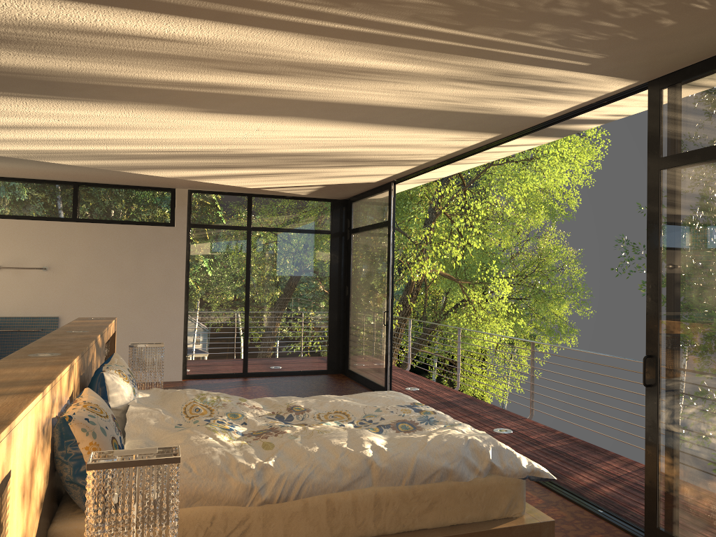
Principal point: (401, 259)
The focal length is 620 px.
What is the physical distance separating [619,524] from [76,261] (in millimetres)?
6741

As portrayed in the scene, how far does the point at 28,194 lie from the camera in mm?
7436

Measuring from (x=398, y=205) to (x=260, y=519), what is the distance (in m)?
16.8

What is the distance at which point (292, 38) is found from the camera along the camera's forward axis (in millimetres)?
2005

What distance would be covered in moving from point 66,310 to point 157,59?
6453 millimetres

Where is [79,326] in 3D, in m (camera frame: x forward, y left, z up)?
(4.53, 2.36, -0.50)

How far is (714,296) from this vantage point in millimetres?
2935

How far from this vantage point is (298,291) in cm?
862

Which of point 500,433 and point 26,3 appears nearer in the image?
point 26,3

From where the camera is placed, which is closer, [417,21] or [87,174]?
[417,21]

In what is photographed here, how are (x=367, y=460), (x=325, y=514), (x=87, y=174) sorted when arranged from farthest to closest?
1. (x=87, y=174)
2. (x=367, y=460)
3. (x=325, y=514)

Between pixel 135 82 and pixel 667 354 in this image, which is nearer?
pixel 135 82

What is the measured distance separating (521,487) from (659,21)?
210 cm

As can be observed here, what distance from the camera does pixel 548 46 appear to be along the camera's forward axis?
8.07 feet

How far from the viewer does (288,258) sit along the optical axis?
8.58 meters

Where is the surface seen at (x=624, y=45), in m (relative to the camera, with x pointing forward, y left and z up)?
(2.59, -0.94, 0.89)

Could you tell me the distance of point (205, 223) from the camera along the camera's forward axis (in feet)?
26.9

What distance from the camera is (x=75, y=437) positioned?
91.4 inches

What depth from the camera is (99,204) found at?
7.71 metres

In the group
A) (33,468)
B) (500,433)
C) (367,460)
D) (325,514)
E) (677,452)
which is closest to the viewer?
(33,468)

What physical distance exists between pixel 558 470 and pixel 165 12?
13.1ft

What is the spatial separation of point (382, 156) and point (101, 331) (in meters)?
2.44

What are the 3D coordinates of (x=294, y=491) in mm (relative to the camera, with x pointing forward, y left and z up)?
(2546, 440, -959)
